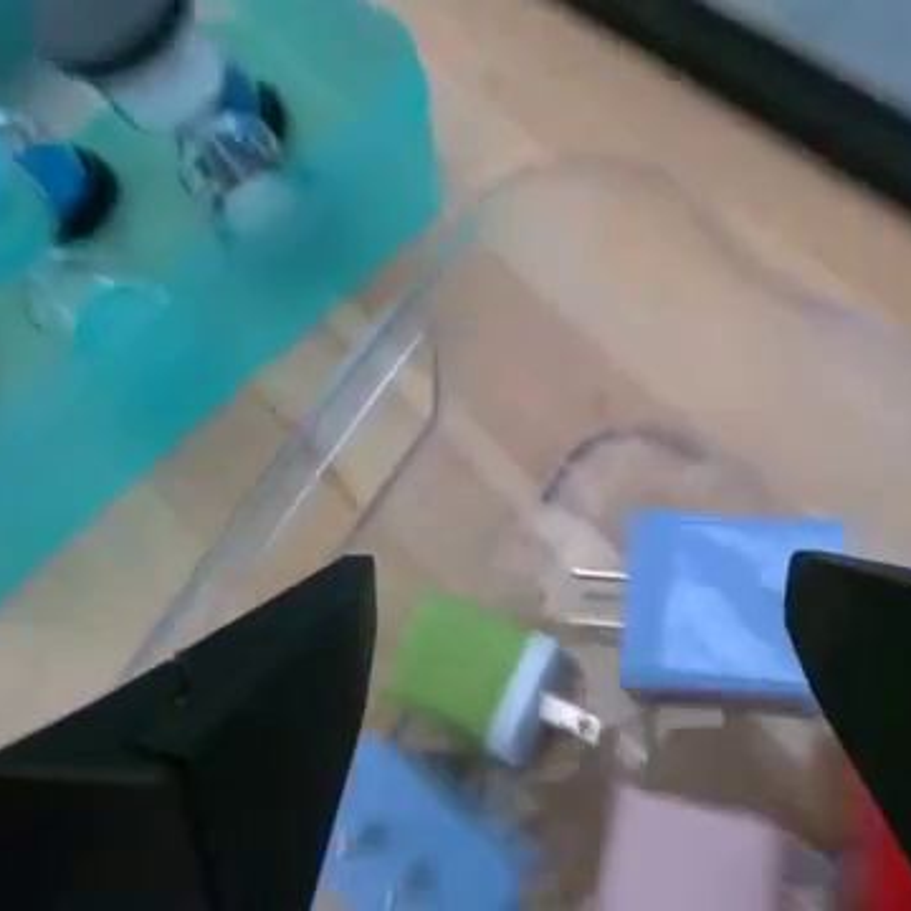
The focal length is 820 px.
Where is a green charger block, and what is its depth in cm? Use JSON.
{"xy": [477, 666], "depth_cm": 20.4}
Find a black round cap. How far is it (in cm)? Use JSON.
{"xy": [99, 36], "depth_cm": 22.0}
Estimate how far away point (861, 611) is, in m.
0.09
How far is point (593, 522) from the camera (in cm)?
24.9
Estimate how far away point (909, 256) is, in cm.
26.0
